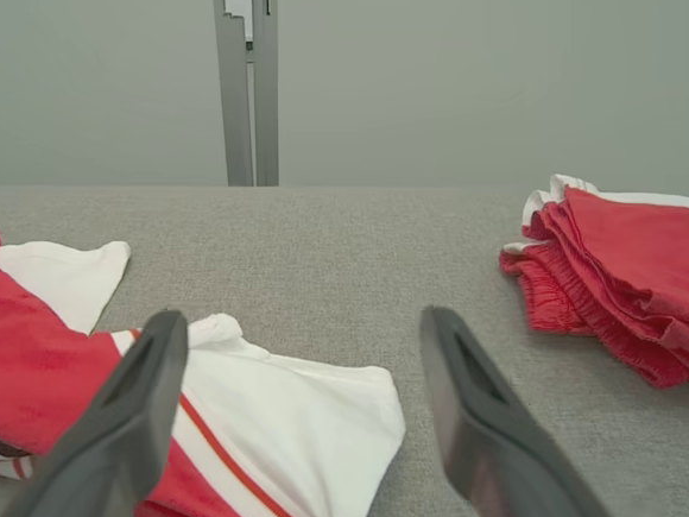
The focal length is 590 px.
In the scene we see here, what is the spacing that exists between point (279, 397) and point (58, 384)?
0.091m

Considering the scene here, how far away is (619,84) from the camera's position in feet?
2.655

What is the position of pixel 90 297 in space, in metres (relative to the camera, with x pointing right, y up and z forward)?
(-0.155, -0.024, 0.344)

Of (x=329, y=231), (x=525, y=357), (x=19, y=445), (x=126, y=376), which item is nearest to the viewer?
(x=126, y=376)

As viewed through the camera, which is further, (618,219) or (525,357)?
(618,219)

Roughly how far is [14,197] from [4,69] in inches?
14.31

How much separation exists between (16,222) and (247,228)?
0.183 m

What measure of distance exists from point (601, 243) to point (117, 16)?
2.127 feet

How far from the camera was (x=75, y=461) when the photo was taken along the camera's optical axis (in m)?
0.069

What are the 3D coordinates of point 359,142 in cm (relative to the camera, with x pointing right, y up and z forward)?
(1.9, 16.1, 82.9)

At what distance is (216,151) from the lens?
2.686ft

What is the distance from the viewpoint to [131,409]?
77 mm

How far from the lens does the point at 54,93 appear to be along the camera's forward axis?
0.759 m

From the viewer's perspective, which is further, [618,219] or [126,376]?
[618,219]

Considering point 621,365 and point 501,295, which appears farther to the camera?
point 501,295

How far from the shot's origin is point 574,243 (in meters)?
0.334

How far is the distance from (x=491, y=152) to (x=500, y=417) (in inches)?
31.63

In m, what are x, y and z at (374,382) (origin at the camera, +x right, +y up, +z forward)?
(0.014, -0.061, 0.288)

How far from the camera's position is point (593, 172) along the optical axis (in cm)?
86.6

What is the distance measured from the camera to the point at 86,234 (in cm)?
41.8

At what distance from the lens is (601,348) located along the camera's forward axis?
0.339 metres

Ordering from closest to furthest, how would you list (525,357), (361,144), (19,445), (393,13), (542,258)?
(19,445) < (525,357) < (542,258) < (393,13) < (361,144)

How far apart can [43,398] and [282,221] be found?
0.872 ft
